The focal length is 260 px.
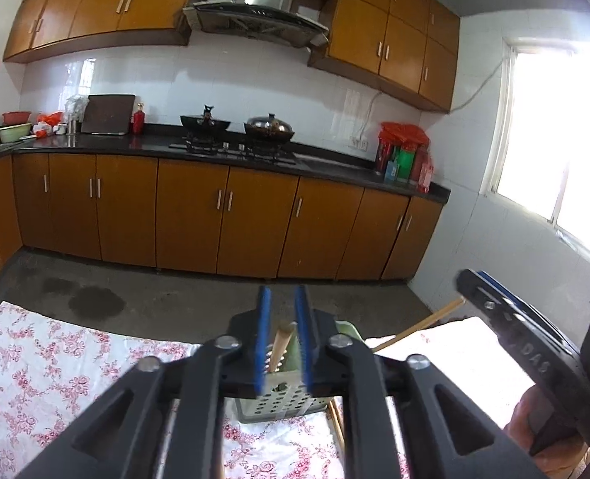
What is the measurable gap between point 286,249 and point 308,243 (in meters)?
0.142

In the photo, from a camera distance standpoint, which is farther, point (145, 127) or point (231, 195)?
point (145, 127)

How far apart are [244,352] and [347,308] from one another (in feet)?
5.347

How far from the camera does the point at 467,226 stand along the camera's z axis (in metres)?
1.520

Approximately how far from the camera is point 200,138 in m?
1.355

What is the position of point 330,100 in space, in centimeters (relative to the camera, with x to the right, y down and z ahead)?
(28.6, -106.3, 174.4)

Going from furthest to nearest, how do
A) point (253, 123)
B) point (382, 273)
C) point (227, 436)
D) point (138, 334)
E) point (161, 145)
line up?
1. point (382, 273)
2. point (253, 123)
3. point (161, 145)
4. point (138, 334)
5. point (227, 436)

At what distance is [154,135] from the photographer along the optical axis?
1460mm

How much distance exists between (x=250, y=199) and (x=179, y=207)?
1.298 ft

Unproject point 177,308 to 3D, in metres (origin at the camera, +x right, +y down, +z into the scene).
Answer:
(-0.628, 0.380, 1.235)

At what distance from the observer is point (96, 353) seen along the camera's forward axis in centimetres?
27.6

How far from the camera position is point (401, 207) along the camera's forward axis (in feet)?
5.339

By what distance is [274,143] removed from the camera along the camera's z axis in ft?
4.888

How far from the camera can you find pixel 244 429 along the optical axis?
264mm

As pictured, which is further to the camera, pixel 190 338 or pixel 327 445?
pixel 190 338

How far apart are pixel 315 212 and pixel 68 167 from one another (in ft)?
4.938

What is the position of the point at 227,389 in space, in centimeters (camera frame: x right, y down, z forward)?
(-1.7, 4.0, 5.8)

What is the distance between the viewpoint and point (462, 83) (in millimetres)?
1426

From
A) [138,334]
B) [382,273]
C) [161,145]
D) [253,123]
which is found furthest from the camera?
[382,273]

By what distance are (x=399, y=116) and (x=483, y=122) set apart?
79.4 cm

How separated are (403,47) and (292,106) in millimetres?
976

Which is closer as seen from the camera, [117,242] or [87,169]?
[87,169]

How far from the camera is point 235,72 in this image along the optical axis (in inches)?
58.54
